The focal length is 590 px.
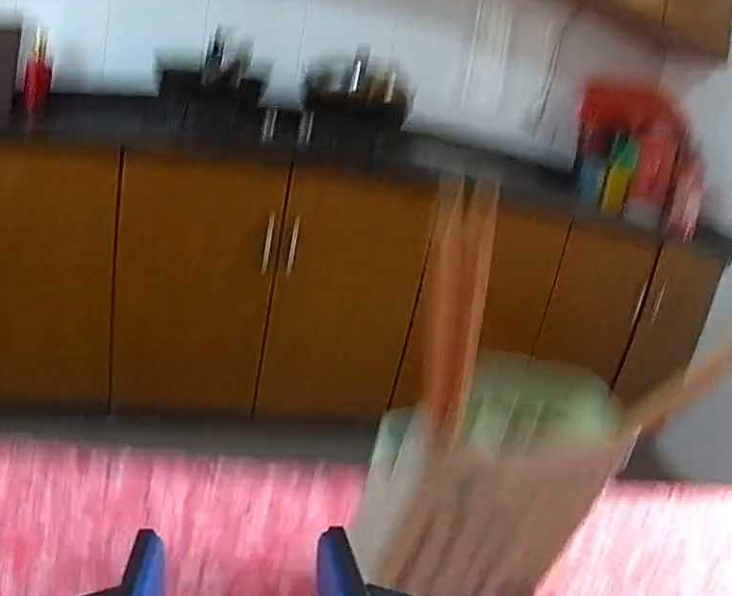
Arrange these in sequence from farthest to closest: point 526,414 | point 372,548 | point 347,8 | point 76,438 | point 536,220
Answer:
1. point 347,8
2. point 536,220
3. point 76,438
4. point 526,414
5. point 372,548

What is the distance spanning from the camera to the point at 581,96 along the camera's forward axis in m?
2.08

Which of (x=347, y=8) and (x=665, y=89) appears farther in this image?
(x=665, y=89)

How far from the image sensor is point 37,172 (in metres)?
1.13

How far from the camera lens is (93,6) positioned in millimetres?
1511

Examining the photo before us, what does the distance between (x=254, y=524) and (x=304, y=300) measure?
1.09 m

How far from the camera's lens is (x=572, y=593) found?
0.38 m

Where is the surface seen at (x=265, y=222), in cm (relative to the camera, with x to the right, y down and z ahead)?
(-22.4, -17.4, 134.1)

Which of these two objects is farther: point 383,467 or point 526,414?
point 526,414

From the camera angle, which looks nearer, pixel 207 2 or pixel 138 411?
pixel 138 411

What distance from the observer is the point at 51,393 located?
1.32 meters

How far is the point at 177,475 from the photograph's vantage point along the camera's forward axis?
0.39 meters

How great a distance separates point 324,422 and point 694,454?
137.3 centimetres

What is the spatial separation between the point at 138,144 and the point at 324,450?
918mm

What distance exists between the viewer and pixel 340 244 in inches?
55.73

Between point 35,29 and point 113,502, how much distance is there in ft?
5.56

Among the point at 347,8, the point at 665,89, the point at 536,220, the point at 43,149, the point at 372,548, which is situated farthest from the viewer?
the point at 665,89

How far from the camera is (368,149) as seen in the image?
1.49 meters

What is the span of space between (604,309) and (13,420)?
1.73 meters

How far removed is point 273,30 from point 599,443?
1734 mm

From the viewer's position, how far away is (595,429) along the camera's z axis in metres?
0.31

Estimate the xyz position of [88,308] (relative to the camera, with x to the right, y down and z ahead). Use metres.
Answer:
(-0.646, 0.011, 1.282)

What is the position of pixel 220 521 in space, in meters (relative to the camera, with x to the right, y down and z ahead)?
(-0.093, 0.146, 0.360)
